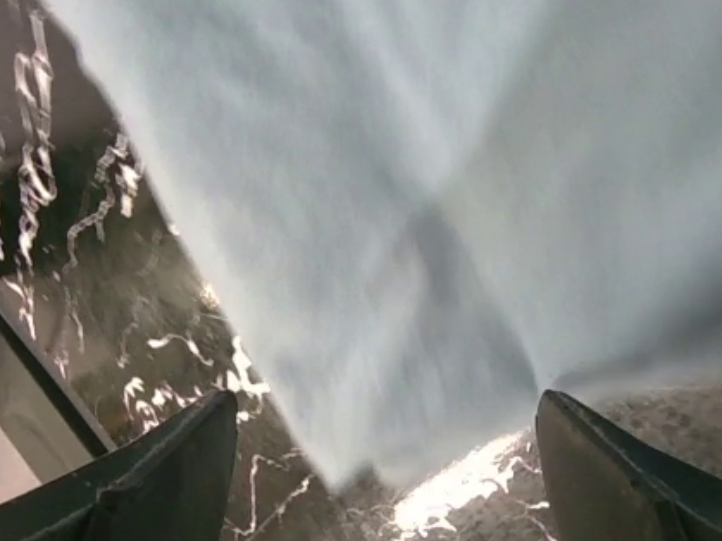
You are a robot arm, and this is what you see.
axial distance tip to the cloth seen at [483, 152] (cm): 6
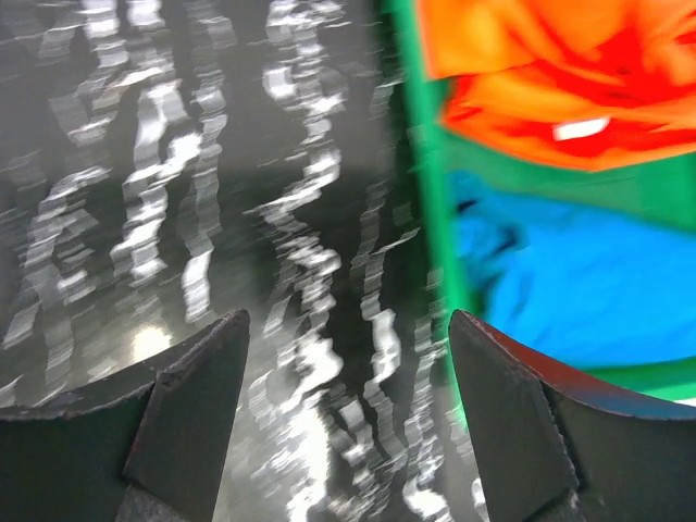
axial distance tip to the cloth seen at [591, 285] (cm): 9
